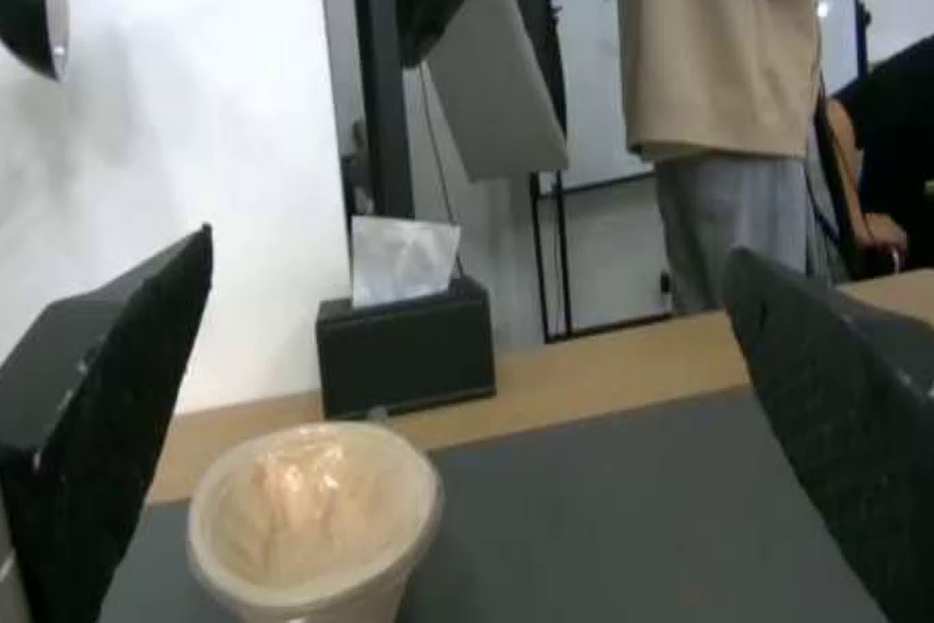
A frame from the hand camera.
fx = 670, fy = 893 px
Give me the range from the camera to the beige bowl. Measure in cm. -> 47.9
i need the depth for the black tissue box
Measure in cm. -> 75.3
Before I go further, how long is the black tissue box? Measure in cm. -> 19.5
